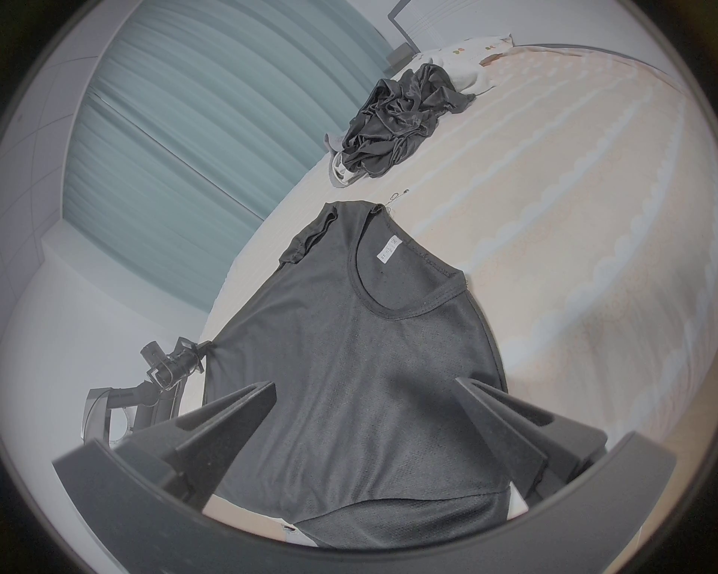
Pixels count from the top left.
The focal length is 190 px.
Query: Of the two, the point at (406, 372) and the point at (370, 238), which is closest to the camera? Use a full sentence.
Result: Of the two, the point at (406, 372) and the point at (370, 238), the one nearest the camera is the point at (406, 372).
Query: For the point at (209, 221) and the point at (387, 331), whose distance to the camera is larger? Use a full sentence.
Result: Of the point at (209, 221) and the point at (387, 331), the one farther from the camera is the point at (209, 221).
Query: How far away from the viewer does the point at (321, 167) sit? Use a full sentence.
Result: The z-distance from the camera to the point at (321, 167) is 33.4 inches.
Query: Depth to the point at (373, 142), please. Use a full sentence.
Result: The point at (373, 142) appears at a camera distance of 12.6 inches.
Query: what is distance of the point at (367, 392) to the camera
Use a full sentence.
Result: Along the camera's viewing axis, the point at (367, 392) is 5.7 inches out.
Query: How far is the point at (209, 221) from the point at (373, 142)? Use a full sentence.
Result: The segment joining the point at (209, 221) and the point at (373, 142) has a length of 71.8 inches.
